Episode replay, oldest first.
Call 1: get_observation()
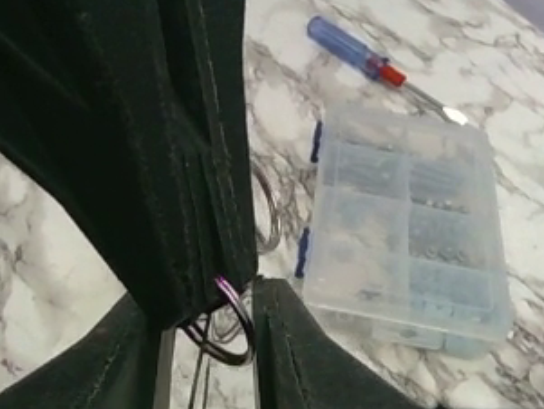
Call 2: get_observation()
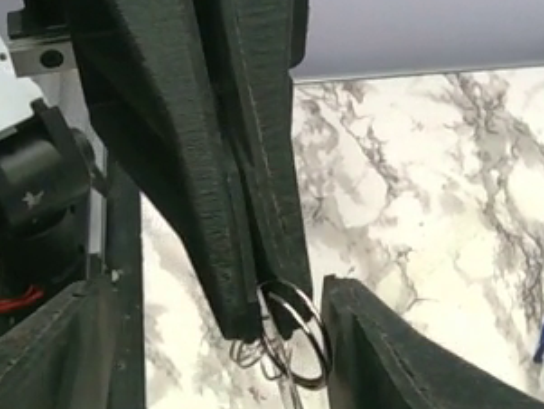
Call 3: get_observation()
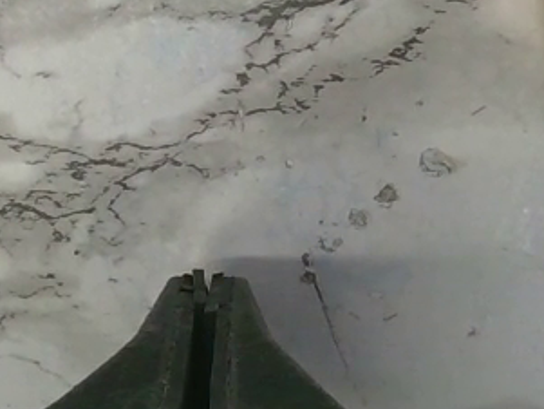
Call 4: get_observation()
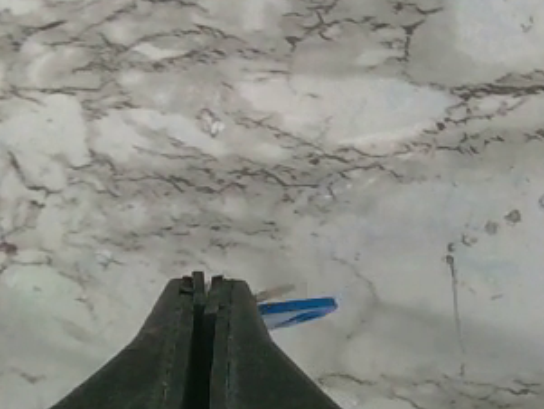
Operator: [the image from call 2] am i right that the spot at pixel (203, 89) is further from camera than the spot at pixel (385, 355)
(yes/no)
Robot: Yes.
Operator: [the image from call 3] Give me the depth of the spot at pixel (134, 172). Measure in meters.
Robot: ~0.157 metres.
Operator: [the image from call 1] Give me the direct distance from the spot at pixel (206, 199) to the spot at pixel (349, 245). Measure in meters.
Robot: ~0.386 metres.
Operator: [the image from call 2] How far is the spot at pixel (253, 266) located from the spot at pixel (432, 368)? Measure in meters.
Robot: ~0.052 metres.
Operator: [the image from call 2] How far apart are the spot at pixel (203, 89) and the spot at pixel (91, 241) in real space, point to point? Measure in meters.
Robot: ~0.472 metres.
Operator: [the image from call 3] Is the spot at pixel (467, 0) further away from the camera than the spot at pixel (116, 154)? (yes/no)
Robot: No.
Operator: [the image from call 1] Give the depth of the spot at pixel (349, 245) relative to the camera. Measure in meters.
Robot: ~0.486 metres.
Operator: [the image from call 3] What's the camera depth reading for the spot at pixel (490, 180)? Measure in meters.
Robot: ~0.140 metres.
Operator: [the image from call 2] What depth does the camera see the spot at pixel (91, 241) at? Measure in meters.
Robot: ~0.581 metres.
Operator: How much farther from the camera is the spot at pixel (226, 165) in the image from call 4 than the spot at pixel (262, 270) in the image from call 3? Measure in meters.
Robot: 0.108 metres.
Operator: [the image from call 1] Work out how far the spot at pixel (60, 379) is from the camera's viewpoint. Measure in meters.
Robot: ~0.090 metres.
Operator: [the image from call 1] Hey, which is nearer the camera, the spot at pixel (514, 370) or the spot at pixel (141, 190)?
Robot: The spot at pixel (141, 190).
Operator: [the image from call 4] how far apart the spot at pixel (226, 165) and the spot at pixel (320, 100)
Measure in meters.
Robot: ~0.042 metres.
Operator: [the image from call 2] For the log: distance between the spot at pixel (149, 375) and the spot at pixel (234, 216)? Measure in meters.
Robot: ~0.393 metres.
